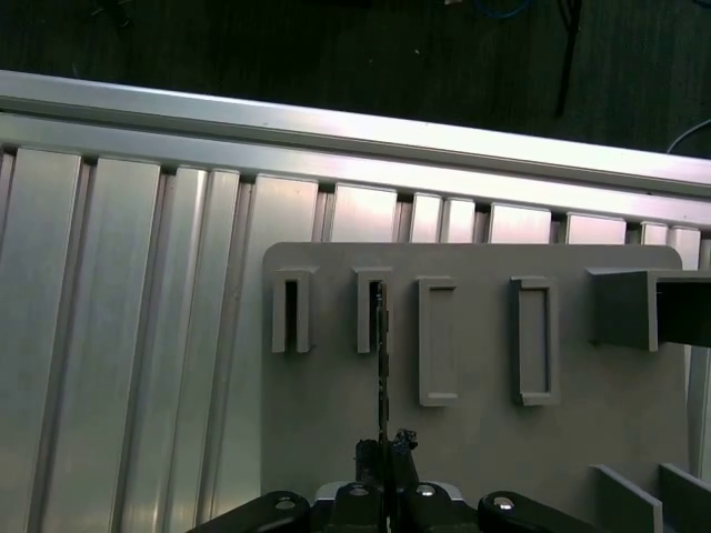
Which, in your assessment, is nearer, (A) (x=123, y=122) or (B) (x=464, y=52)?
(A) (x=123, y=122)

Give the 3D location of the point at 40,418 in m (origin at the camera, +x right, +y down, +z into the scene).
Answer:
(-0.151, 0.070, 0.209)

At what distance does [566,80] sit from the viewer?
1.053m

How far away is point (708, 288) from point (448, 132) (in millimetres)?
135

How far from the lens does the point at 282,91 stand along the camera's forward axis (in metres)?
1.074

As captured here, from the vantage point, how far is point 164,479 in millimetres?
211

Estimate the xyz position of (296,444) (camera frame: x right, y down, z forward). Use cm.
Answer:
(-2.7, 8.1, 20.7)

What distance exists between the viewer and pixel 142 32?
1.082 meters

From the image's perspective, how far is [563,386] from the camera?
21.3cm

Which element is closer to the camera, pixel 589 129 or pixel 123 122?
pixel 123 122

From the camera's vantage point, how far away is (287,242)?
21.2cm

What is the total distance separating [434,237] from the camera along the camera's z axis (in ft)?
0.726

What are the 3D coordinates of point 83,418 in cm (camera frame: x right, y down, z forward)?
(-13.0, 7.0, 20.9)

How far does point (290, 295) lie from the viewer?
0.636 feet

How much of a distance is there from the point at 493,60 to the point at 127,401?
1.166 meters

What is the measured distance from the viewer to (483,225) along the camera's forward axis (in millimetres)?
226

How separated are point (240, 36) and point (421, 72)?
0.458m

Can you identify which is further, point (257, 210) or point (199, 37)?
point (199, 37)

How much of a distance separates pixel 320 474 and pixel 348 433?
0.023m

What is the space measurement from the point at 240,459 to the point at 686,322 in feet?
0.709

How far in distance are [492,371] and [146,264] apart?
0.176m
